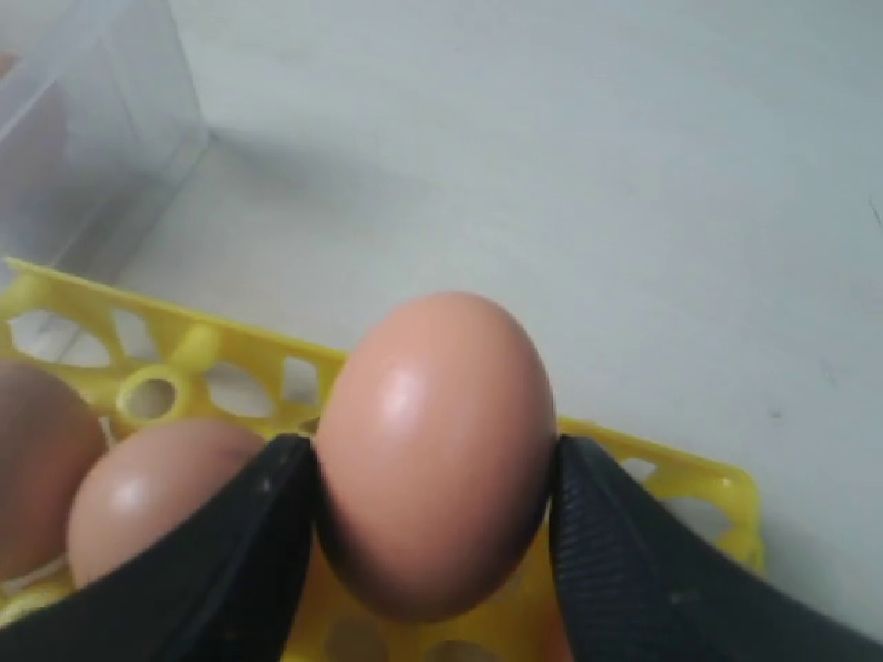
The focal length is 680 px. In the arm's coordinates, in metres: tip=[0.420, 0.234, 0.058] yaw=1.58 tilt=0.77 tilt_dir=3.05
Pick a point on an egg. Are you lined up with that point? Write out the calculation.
Egg: at (435, 415)
Where the gripper would land if lowered straight down: (437, 481)
Error right in the picture ≈ -0.003 m
Error up in the picture ≈ 0.006 m
Picture right, in the arm's axes = (cos(yaw), sin(yaw)) = (cos(1.58), sin(1.58)) = (-0.009, 1.000)
Picture up, in the arm's axes = (-sin(yaw), cos(yaw)) = (-1.000, -0.009)
Move = error right × picture right + error up × picture up = -0.003 × (-0.009, 1.000) + 0.006 × (-1.000, -0.009) = (-0.006, -0.003) m
New position = tip + move = (0.420, 0.234) + (-0.006, -0.003) = (0.414, 0.231) m
Distance to move = √((-0.006)² + (-0.003)²) = 0.007 m
Lined up (within 0.02 m)? 0.007 < 0.02, so yes
